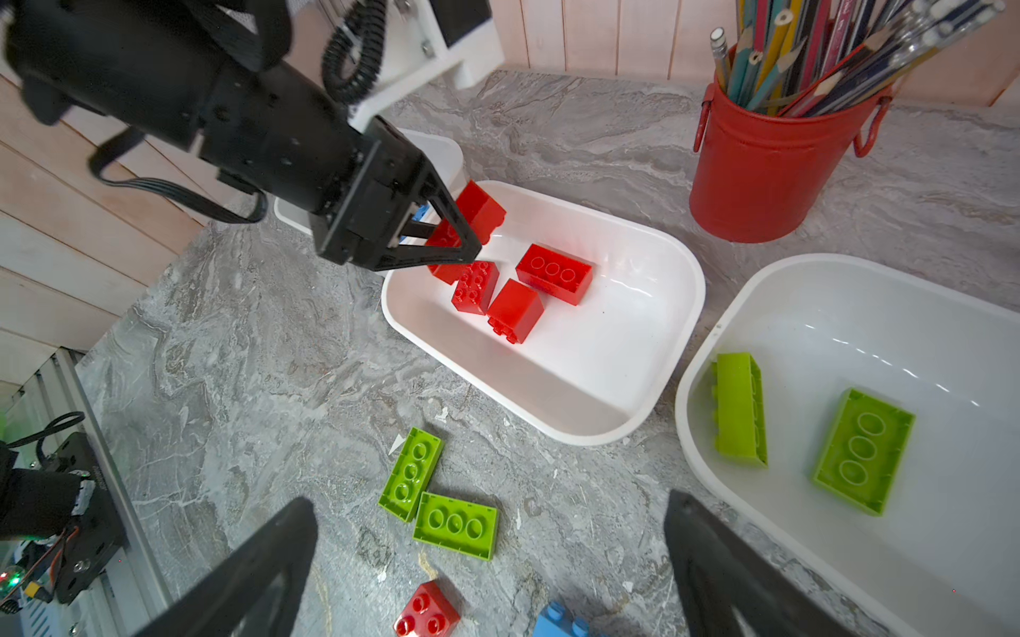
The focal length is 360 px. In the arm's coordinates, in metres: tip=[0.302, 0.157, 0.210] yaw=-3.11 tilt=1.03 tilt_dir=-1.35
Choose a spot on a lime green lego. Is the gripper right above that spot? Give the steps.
Lime green lego: at (862, 452)
Going straight down, the gripper lands at: (575, 534)
Error right in the image ≈ 0.181 m
Error up in the image ≈ 0.041 m
Image right, in the arm's axes = (cos(yaw), sin(yaw)) = (cos(-3.11), sin(-3.11)) = (-1.000, -0.032)
Image up, in the arm's axes = (-sin(yaw), cos(yaw)) = (0.032, -1.000)
Move = error right * image right + error up * image up = 0.181 * (-1.000, -0.032) + 0.041 * (0.032, -1.000) = (-0.180, -0.047) m
Target = tip + move = (0.302, 0.157) + (-0.180, -0.047) = (0.122, 0.110) m
Distance to move = sqrt((-0.180)^2 + (-0.047)^2) = 0.186 m
Lined up (within 0.02 m)? 0.186 >= 0.02, so no
